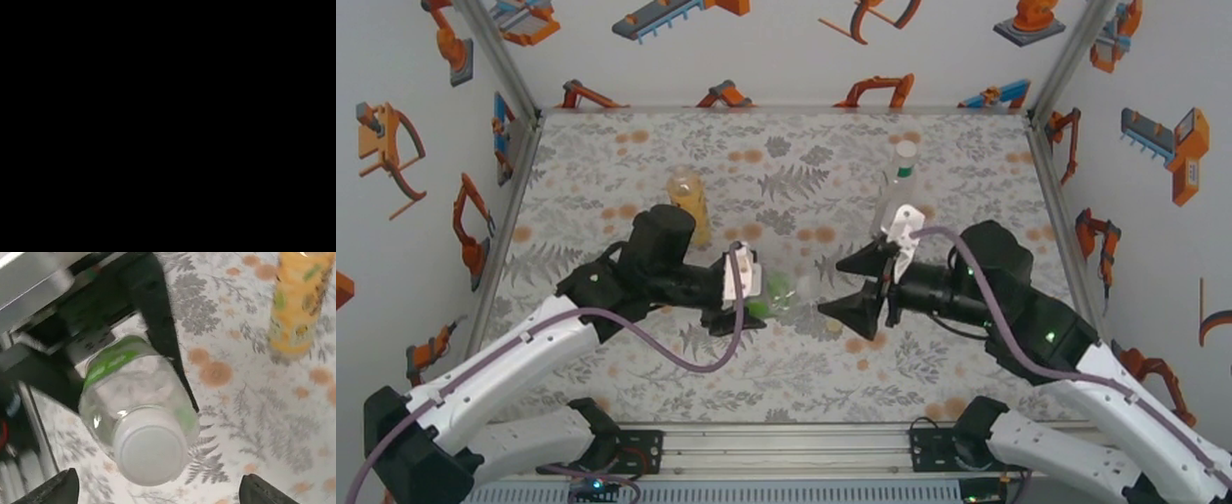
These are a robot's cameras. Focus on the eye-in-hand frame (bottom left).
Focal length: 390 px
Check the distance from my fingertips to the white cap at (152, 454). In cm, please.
1.8 cm
